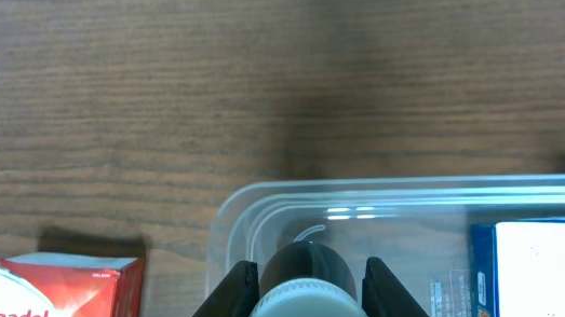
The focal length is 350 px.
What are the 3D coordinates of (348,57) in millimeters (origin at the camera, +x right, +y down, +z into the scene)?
(44, -67, 230)

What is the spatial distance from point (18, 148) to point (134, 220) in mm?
95

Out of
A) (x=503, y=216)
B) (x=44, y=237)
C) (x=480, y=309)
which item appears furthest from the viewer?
(x=44, y=237)

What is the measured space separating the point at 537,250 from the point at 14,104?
328 millimetres

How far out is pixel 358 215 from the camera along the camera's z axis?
0.690ft

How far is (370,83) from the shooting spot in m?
0.226

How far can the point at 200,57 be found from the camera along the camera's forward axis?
0.783 ft

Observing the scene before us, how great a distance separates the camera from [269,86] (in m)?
0.231

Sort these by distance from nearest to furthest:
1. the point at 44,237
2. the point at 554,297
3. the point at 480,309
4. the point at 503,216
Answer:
the point at 554,297, the point at 480,309, the point at 503,216, the point at 44,237

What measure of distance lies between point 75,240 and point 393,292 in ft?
0.707

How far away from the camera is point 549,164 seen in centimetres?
20.7

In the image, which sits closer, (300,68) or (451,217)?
(451,217)

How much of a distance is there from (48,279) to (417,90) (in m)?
0.237

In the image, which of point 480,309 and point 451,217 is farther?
point 451,217

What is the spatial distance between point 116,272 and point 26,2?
0.687 feet

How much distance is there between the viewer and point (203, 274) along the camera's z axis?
0.213 m

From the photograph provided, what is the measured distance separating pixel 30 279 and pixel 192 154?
10.6cm

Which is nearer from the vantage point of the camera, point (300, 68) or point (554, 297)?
point (554, 297)

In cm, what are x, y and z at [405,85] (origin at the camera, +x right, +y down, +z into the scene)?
(8.0, -4.7, 22.3)

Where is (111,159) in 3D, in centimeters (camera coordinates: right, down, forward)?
(-11.0, 0.0, 23.1)

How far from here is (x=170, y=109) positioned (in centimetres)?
23.4

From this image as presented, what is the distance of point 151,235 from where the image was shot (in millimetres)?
220

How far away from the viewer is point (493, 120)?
21.4cm
